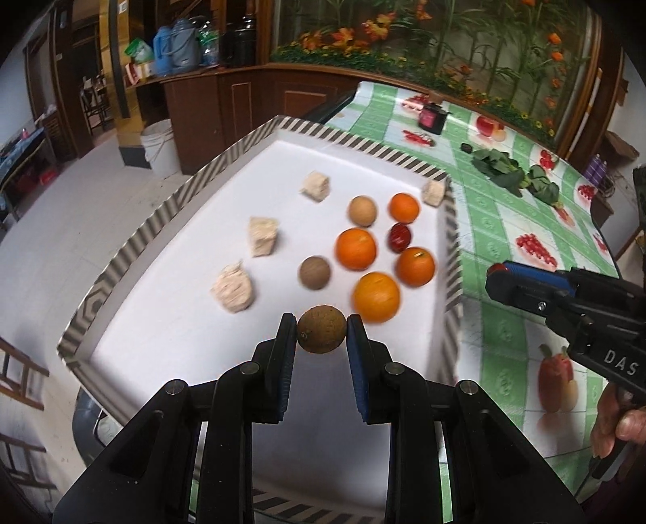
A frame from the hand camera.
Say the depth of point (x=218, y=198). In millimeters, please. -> About 215 millimeters.
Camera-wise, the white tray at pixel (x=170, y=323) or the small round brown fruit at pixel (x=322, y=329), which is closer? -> Should be the small round brown fruit.
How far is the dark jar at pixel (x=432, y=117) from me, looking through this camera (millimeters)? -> 411 millimeters, roughly.
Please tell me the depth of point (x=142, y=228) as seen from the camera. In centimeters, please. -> About 13.9 centimeters from the camera.
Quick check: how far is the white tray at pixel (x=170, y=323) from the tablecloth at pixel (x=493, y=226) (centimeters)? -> Roughly 35.7 centimeters.
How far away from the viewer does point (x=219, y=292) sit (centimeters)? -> About 14.6 centimeters.
